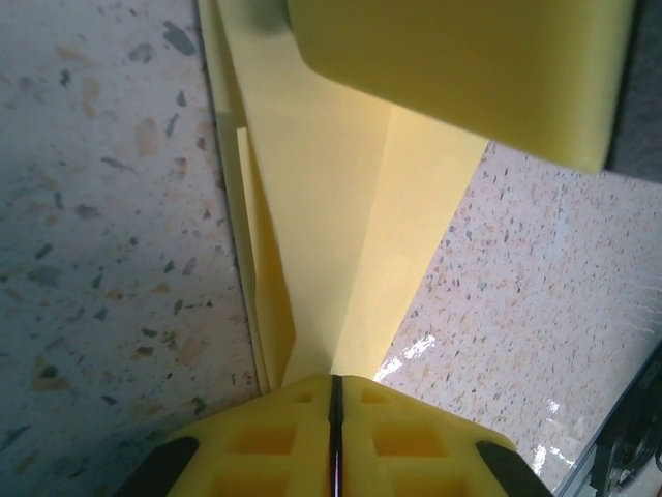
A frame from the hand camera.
**Could you work out the distance between the spot at [375, 153] and the folded paper at [341, 207], in mm? Return JSON.**
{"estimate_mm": 14}

**Could you work out the distance between the spot at [613, 448] and the spot at [495, 249], in mm? Return JSON.**
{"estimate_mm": 270}

**Could you work out the distance between the spot at [359, 318] and the spot at [612, 233], in mm? Return JSON.**
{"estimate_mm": 184}

**Could you work out the distance between the spot at [534, 350] and the spot at [519, 282], in mm? Return JSON.**
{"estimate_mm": 45}

**What distance is the folded paper at [341, 207] from the camera at, in mm? Return JSON.**
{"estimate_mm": 84}

**What depth would a depth sensor at the camera report for the spot at [495, 249], in mm? Return JSON.**
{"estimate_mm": 132}

